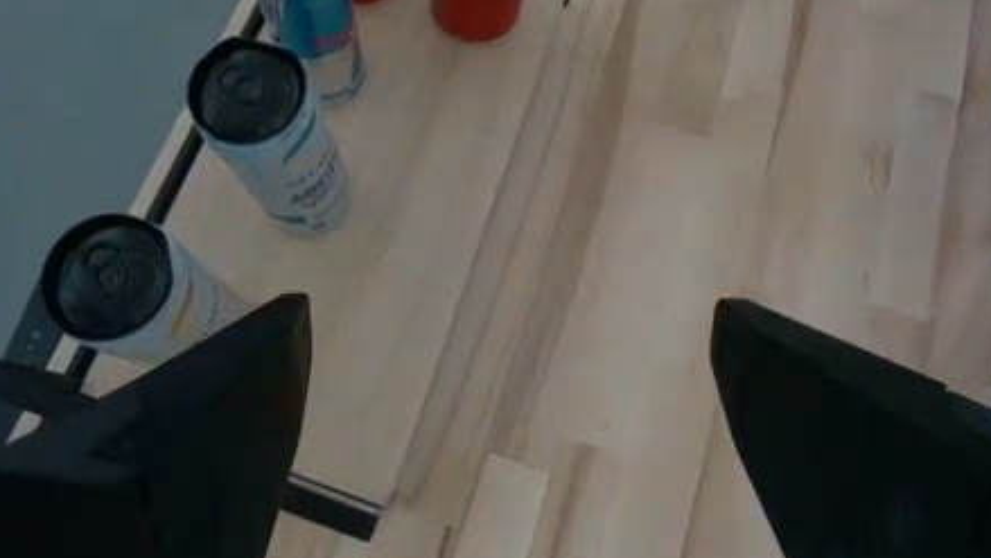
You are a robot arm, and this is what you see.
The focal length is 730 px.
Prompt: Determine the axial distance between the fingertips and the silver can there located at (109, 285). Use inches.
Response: 6.8

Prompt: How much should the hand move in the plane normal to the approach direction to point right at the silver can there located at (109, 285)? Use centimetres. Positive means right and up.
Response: [-15.7, -7.6]

